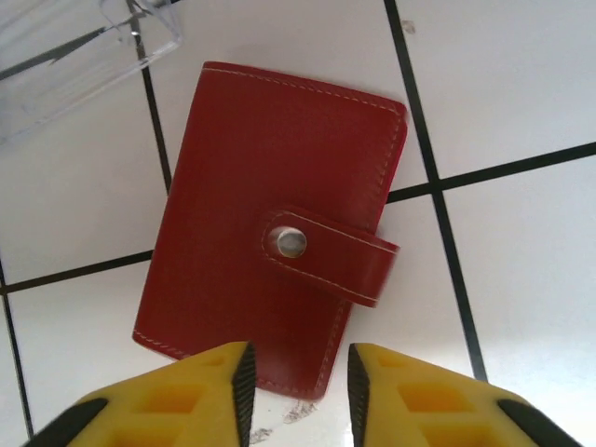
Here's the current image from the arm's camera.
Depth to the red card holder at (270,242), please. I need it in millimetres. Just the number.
121
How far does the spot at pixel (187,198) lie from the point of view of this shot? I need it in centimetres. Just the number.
13.2
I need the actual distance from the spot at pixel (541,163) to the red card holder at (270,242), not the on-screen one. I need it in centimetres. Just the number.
9.1
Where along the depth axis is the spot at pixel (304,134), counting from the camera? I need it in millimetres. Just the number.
122
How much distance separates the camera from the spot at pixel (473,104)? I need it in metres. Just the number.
0.122
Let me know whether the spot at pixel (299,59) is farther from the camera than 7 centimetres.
yep
